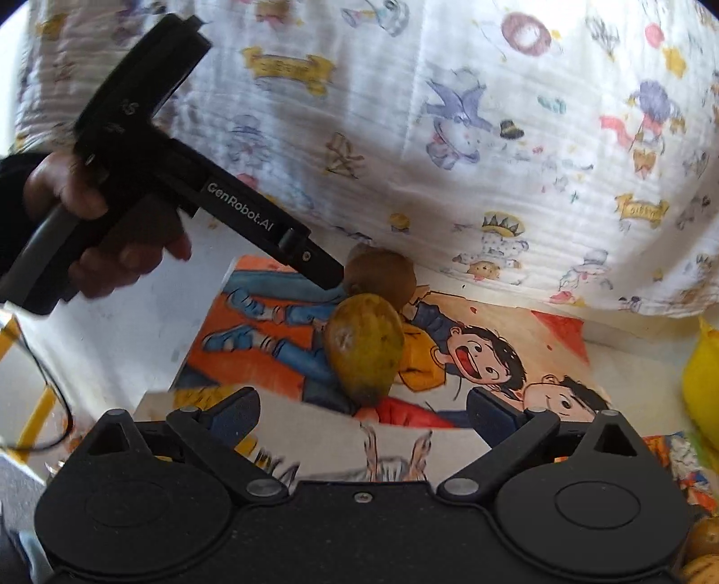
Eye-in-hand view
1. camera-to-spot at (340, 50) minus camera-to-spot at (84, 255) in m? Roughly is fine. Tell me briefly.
Around 0.04 meters deeper.
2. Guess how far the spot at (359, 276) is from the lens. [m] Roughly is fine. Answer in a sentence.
Its depth is about 0.26 meters.
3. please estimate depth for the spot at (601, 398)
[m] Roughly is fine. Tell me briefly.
0.27 meters.
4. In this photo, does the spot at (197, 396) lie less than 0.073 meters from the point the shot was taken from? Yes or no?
No
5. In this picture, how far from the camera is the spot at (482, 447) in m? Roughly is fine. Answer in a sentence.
I'd say 0.19 meters.
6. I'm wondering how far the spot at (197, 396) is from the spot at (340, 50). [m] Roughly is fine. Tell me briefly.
Roughly 0.24 meters in a straight line.
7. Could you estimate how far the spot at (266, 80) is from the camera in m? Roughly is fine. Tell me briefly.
Estimated at 0.19 meters.
